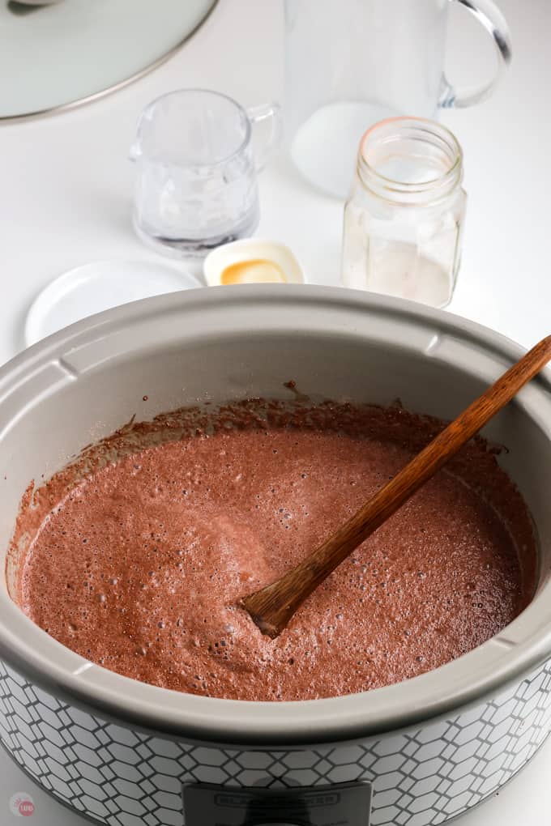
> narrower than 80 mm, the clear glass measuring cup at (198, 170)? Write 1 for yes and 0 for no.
0
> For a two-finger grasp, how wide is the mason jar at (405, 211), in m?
About 0.081 m.
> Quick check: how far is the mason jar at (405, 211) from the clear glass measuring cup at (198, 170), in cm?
~15.2 cm
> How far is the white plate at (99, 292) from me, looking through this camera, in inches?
Somewhere near 46.6 in.
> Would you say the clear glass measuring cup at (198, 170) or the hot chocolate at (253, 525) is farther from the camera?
That would be the clear glass measuring cup.
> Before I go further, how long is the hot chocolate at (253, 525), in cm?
Probably 29.5 cm.
